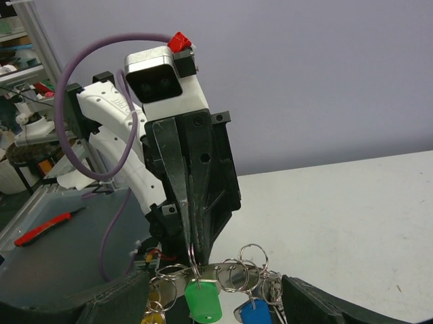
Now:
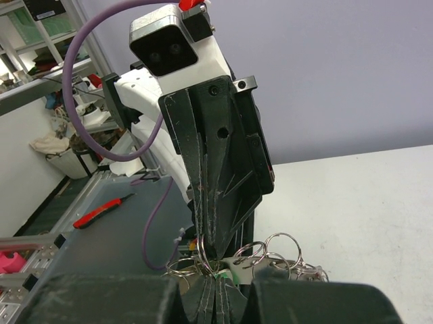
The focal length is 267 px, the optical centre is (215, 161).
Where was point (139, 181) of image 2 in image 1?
[90, 195]
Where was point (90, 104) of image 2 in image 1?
[34, 113]
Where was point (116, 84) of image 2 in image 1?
[79, 95]
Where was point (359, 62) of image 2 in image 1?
[301, 87]
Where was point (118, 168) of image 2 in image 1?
[66, 181]
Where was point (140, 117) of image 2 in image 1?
[99, 128]
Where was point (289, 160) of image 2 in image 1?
[241, 174]
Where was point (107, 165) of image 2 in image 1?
[54, 178]
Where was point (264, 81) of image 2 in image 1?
[219, 99]
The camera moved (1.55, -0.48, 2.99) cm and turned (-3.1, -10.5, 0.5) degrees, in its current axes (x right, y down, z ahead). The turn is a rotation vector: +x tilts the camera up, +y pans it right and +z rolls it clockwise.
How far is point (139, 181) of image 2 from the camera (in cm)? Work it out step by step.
In image 1: (90, 195)
Lens distortion: small
With the camera's turn undone = (90, 195) rotated by (3.1, 10.5, -0.5) degrees = (146, 179)
Parallax in x = 146 - 139 = 7 px, too small to triangulate
Depth ≈ 88.2 cm
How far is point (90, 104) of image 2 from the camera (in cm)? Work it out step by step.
In image 1: (34, 113)
Lens distortion: small
With the camera's turn undone = (34, 113) rotated by (3.1, 10.5, -0.5) degrees = (96, 105)
Parallax in x = 96 - 90 = 6 px, too small to triangulate
Depth ≈ 143.0 cm
